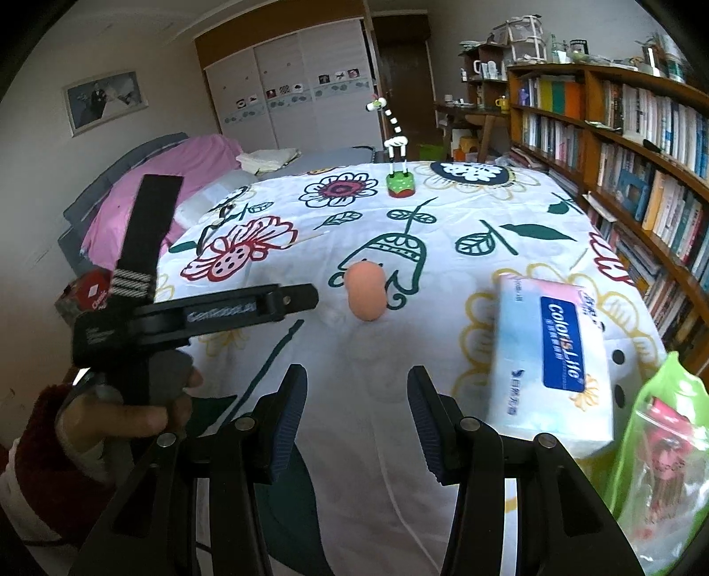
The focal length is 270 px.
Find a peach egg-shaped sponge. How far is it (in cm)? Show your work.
Location: (366, 290)
Endpoints: (362, 259), (367, 321)
Span in the image = √((367 - 362)² + (321 - 259)²) = 62 px
Physical span ≈ 5.6 cm
Distance = focal length · physical span / span in the image = 270 · 5.6 / 62 = 24.4 cm
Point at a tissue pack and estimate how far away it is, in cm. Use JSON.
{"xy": [554, 359], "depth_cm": 12.8}
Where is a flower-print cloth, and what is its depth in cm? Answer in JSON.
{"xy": [443, 248], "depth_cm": 29.7}
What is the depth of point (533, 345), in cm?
13.8
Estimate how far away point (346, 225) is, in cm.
36.5
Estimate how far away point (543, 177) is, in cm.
42.0
